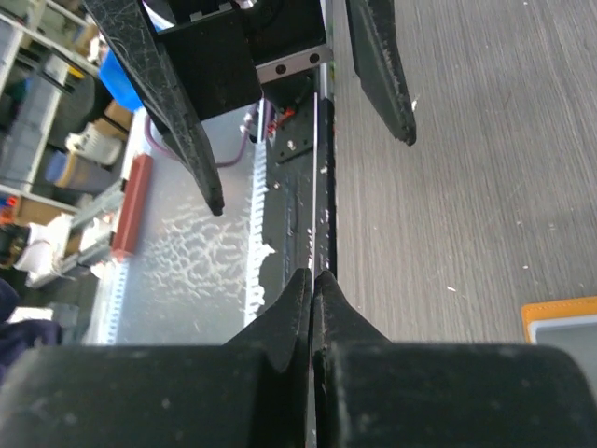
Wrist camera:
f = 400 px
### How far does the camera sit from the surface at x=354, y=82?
18.7 inches from the camera.

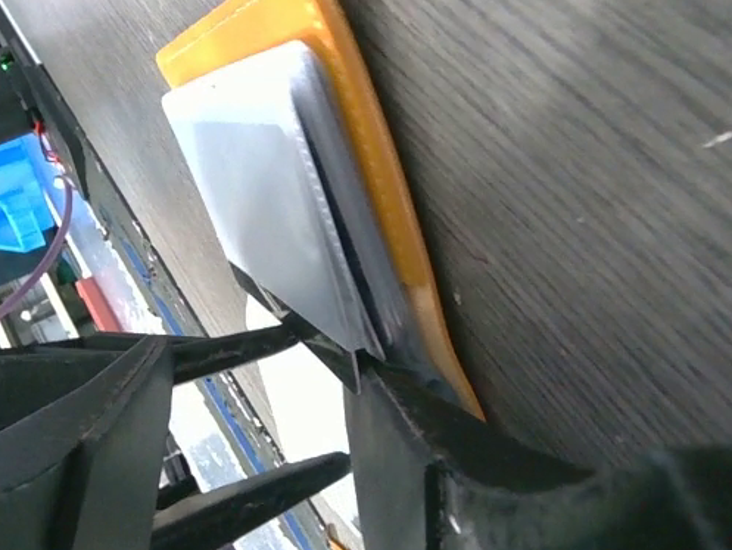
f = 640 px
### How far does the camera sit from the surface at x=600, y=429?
4.0 inches from the camera.

